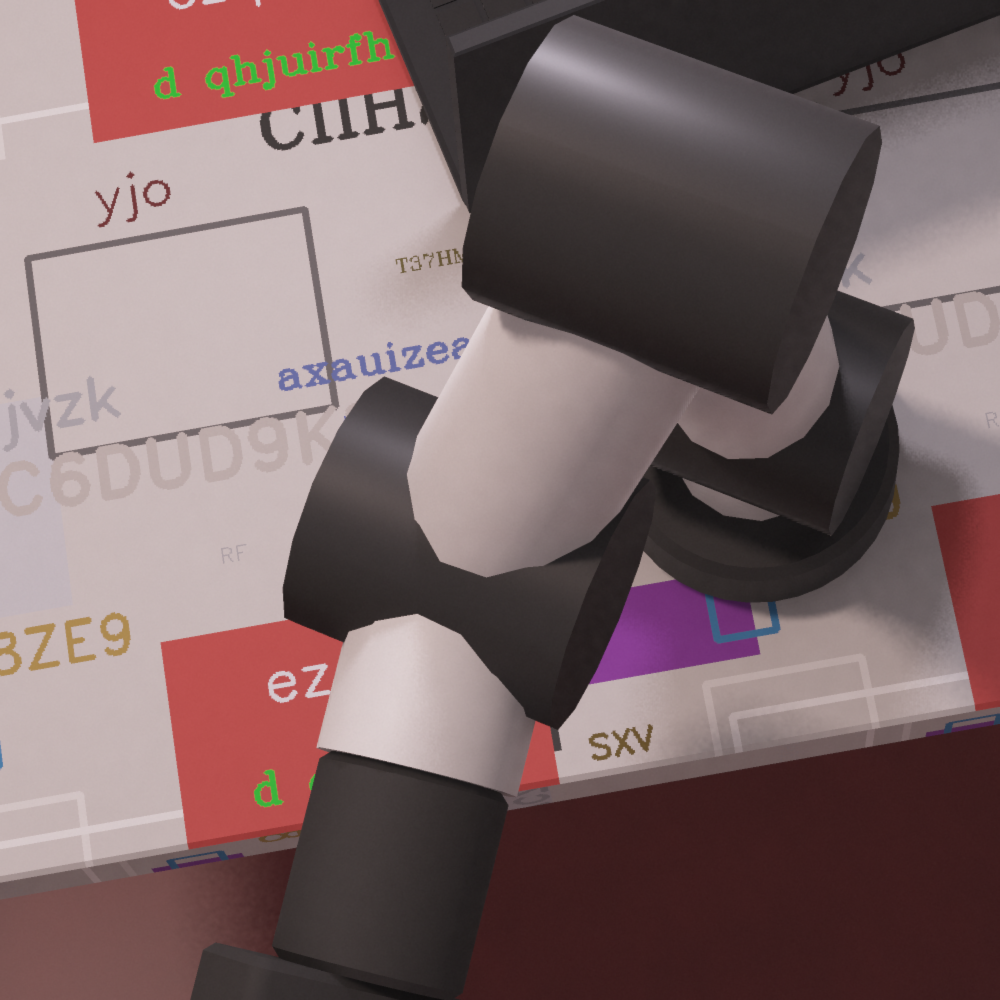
The image puts the spot at pixel x=817, y=545 at a depth of 122 centimetres.
The distance from the camera to the spot at pixel x=529, y=643 comes out to 97 centimetres.
Between the spot at pixel x=529, y=643 and the spot at pixel x=616, y=23, the distance is 28 centimetres.
